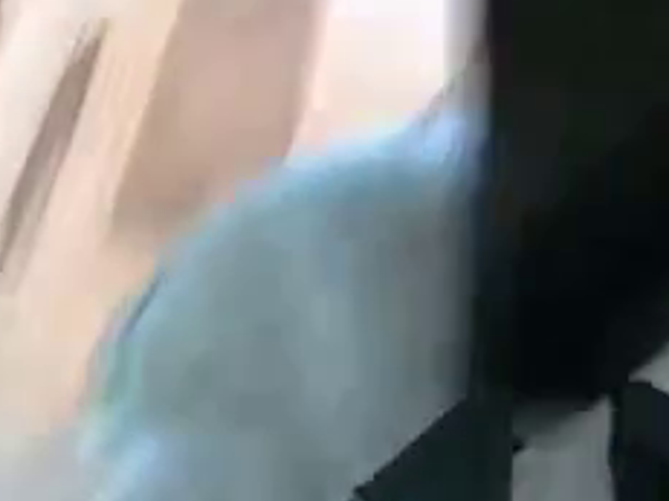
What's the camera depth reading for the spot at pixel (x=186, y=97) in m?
0.287m
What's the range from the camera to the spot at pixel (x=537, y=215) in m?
0.109m
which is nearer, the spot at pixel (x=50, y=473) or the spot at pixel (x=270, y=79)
The spot at pixel (x=50, y=473)
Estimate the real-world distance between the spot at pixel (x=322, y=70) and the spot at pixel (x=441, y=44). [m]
0.045m
